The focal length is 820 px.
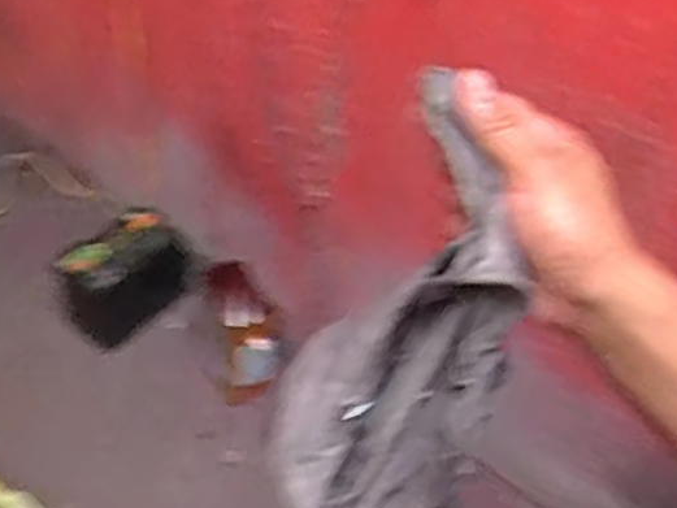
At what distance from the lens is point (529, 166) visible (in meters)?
0.401

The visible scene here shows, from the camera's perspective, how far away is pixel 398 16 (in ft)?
3.864

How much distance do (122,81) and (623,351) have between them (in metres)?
1.349

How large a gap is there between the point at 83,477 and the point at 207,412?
311 mm

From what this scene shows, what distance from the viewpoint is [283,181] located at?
1.463 m

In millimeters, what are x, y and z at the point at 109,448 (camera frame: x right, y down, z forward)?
(-500, 426, 1773)

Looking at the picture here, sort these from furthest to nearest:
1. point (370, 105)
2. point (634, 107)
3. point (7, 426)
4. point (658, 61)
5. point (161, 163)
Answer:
1. point (7, 426)
2. point (161, 163)
3. point (370, 105)
4. point (634, 107)
5. point (658, 61)

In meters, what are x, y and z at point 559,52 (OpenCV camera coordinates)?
(0.283, -0.258, 1.069)

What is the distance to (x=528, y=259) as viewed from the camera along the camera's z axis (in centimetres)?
40.1

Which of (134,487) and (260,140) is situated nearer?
(260,140)

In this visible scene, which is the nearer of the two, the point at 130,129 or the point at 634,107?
the point at 634,107

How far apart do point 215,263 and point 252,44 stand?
1.742 feet

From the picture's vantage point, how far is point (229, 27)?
4.346 feet

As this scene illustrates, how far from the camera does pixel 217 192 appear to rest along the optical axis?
5.218ft

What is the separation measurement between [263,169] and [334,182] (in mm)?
157

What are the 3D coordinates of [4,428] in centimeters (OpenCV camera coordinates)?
(-74.4, 38.8, 180.2)

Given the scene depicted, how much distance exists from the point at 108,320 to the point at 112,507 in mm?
401

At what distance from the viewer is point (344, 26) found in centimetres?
122.6

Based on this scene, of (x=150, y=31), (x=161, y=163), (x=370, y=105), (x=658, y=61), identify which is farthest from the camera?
(x=161, y=163)

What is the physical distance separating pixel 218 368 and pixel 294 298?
26.7 cm

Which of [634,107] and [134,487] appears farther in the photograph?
[134,487]

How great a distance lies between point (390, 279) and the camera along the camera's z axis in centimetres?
148.5

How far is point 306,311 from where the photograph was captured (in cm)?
162.6
